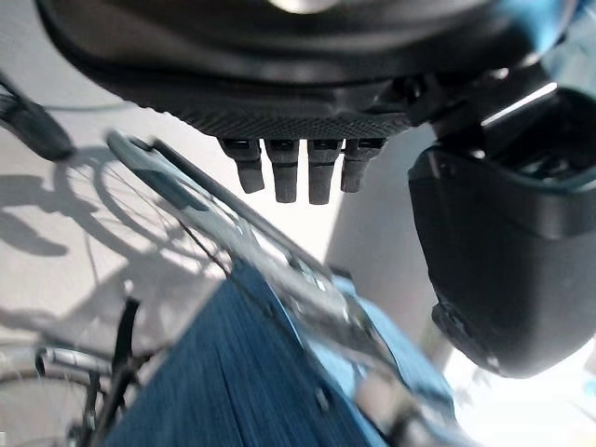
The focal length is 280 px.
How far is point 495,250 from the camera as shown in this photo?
66 mm

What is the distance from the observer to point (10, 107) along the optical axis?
44.3 centimetres

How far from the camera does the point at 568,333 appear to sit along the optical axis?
6.6 centimetres

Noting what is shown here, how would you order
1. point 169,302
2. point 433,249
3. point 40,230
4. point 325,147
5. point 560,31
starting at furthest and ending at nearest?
point 169,302 > point 40,230 > point 325,147 > point 433,249 > point 560,31

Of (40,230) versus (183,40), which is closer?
(183,40)

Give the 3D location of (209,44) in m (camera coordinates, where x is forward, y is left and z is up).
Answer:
(0.044, 0.016, 0.029)

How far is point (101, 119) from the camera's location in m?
0.546

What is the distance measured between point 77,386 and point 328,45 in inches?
37.70

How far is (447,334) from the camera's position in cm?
9.5

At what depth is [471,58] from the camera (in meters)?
0.048

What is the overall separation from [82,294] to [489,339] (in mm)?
806

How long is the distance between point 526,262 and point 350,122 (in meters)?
0.051

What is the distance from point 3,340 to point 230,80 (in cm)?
89.3

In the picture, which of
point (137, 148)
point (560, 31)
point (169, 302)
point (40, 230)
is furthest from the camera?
point (169, 302)

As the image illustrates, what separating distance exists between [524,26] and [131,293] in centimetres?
82.2

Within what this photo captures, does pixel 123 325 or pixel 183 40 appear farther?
pixel 123 325

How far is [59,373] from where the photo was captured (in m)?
0.643

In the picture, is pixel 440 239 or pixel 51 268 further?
pixel 51 268

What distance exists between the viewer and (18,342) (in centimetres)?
61.2

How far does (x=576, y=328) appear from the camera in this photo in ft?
0.210

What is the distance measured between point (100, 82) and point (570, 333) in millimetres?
112

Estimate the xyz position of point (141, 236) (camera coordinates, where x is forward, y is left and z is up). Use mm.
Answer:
(654, 393, -5)

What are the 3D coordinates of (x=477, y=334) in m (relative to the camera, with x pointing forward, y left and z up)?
(0.085, -0.050, -0.030)
